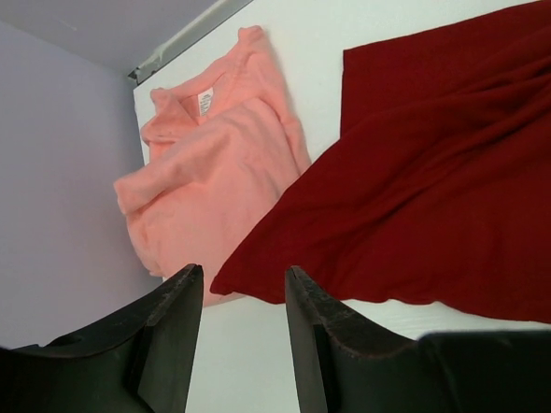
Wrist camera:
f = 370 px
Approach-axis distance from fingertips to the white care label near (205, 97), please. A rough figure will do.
34 cm
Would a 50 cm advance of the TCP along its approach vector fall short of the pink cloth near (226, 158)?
no
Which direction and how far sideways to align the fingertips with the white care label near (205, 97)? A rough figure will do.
5 cm to the left
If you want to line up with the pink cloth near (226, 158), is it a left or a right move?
left
